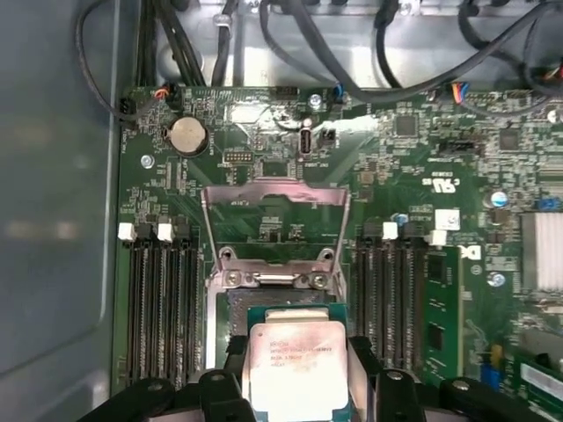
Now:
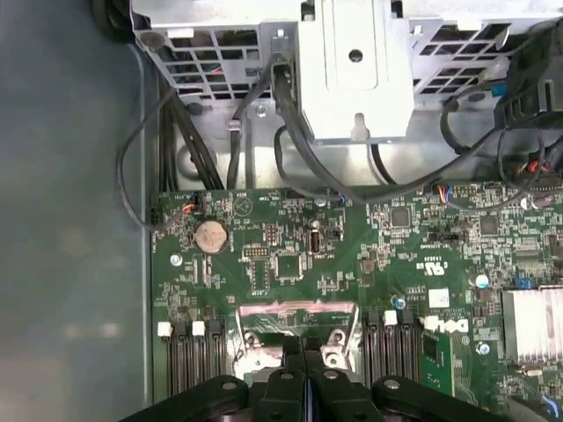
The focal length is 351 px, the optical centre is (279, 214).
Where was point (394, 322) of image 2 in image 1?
[394, 235]
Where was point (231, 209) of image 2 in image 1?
[213, 108]
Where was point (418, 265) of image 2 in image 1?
[424, 181]
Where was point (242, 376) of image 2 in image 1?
[214, 297]
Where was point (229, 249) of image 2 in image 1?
[208, 152]
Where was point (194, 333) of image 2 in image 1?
[161, 238]
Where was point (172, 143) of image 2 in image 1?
[153, 40]
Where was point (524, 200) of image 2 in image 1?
[553, 112]
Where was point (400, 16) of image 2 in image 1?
out of view
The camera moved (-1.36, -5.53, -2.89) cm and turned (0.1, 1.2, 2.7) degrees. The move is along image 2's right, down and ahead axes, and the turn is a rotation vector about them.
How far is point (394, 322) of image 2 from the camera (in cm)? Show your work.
In image 1: (394, 235)
Lens distortion: small
With the camera's turn undone = (394, 235) rotated by (-0.1, -1.2, -2.7) degrees = (387, 230)
Disparity in y = 230 - 322 = -92 px
Pixels from centre = 230 - 214 = 16 px
Depth = (focal length * move down - pixels from centre * move ahead) / disparity = (351 * (-5.53) - 16 * (-2.89)) / (-92) = (-1941.03 - (-46.24)) / (-92) = -1894.79 / (-92) = 20.6 cm
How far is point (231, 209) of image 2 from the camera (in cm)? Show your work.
In image 1: (213, 108)
Lens distortion: small
With the camera's turn undone = (213, 108) rotated by (-0.1, -1.2, -2.7) degrees = (200, 112)
Disparity in y = 112 - 209 = -97 px
Pixels from centre = 112 - 214 = -102 px
Depth = (focal length * move down - pixels from centre * move ahead) / disparity = (351 * (-5.53) - (-102) * (-2.89)) / (-97) = (-1941.03 - 294.78) / (-97) = -2235.81 / (-97) = 23.0 cm
